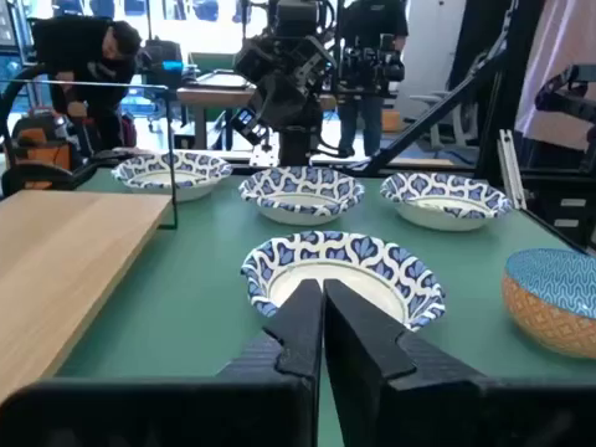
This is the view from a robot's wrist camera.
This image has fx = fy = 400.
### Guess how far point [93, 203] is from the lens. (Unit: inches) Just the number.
19.3

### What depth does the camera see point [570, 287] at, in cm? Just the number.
37.8

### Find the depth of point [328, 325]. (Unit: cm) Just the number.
8.8

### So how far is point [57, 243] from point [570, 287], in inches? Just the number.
19.4

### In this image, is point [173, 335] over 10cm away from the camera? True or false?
true

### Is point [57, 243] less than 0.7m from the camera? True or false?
true

